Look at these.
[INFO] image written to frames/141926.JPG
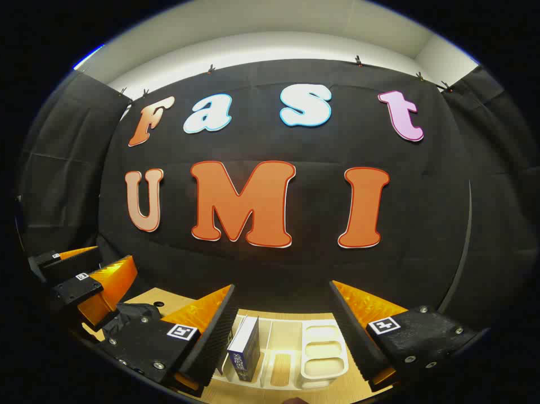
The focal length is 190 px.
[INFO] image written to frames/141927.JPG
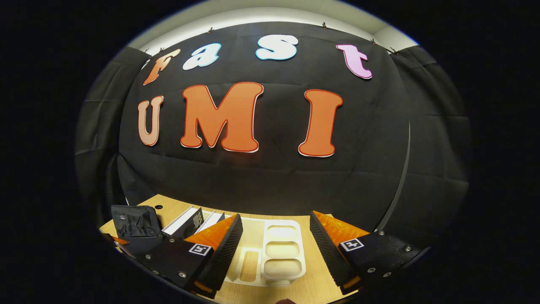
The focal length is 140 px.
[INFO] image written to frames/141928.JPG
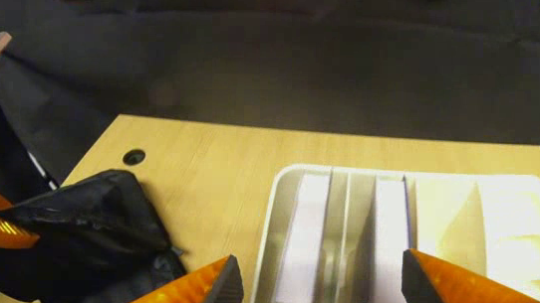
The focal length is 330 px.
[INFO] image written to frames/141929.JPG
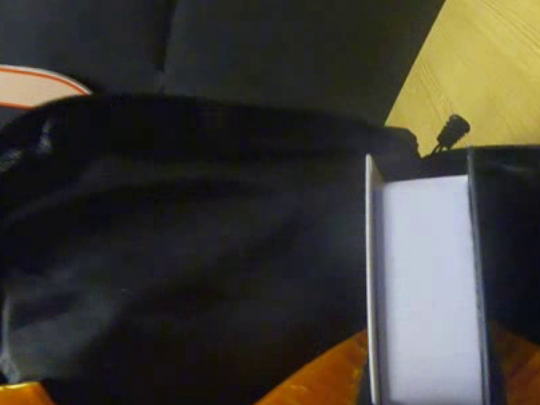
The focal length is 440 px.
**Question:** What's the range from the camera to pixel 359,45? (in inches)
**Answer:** ~18.9 inches.

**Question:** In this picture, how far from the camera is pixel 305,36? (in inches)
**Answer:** ~18.4 inches.

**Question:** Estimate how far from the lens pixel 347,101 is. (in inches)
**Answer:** ~21.7 inches.

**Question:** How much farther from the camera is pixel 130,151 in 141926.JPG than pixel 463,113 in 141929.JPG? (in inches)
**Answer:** 10.8 inches.

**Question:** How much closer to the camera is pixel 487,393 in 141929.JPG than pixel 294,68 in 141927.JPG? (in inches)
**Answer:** 14.0 inches.

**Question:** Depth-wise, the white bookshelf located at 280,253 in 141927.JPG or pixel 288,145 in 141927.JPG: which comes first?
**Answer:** The white bookshelf located at 280,253 in 141927.JPG.

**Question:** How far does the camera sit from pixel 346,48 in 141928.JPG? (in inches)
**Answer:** ~18.3 inches.

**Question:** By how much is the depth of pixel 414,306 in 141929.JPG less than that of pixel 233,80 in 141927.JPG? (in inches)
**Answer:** 13.3 inches.

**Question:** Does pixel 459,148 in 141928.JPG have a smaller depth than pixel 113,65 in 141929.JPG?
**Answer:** No.

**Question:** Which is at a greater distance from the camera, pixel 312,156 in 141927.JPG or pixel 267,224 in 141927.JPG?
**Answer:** Pixel 312,156 in 141927.JPG.

